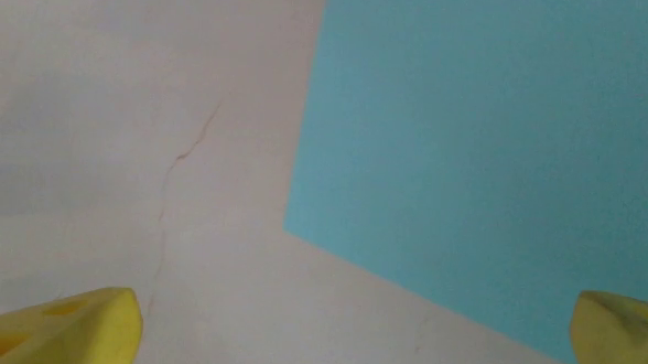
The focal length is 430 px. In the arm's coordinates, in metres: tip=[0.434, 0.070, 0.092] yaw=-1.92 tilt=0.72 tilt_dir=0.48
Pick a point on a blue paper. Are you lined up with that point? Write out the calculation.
Blue paper: at (500, 156)
Where the gripper would land if lowered straight down: (467, 248)
Error right in the image: about 0.012 m
Error up in the image: about 0.033 m
Image right, in the arm's axes = (cos(yaw), sin(yaw)) = (cos(-1.92), sin(-1.92)) = (-0.342, -0.940)
Image up, in the arm's axes = (-sin(yaw), cos(yaw)) = (0.940, -0.342)
Move = error right * image right + error up * image up = 0.012 * (-0.342, -0.940) + 0.033 * (0.940, -0.342) = (0.027, -0.023) m
Target = tip + move = (0.434, 0.070) + (0.027, -0.023) = (0.461, 0.047) m
Distance to move = sqrt(0.027^2 + (-0.023)^2) = 0.035 m
Lined up (within 0.02 m)? 0.035 >= 0.02, so no
